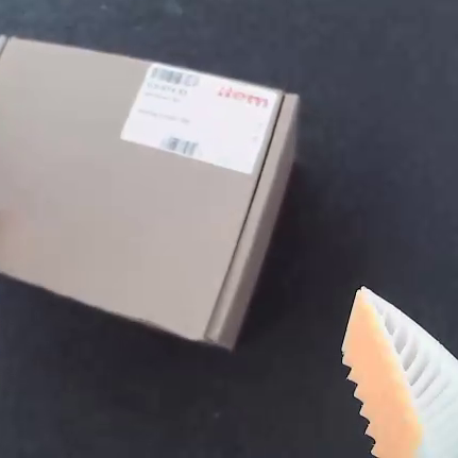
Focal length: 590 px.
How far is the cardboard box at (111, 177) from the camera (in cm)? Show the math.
True size ≈ 12.6 cm
Opposite edges: (73, 298), (149, 62)
Apparent size = sqrt((149 - 73)^2 + (298 - 62)^2) = 248 px
Depth = focal length * true size / apparent size = 590 * 12.6 / 248 = 30.0 cm
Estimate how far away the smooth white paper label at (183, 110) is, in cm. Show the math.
True size ≈ 6.9 cm
Opposite edges: (136, 98), (269, 134)
Apparent size = sqrt((269 - 136)^2 + (134 - 98)^2) = 138 px
Depth = focal length * true size / apparent size = 590 * 6.9 / 138 = 29.5 cm
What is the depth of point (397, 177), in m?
0.344
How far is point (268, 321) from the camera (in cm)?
33.6
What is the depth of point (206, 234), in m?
0.268
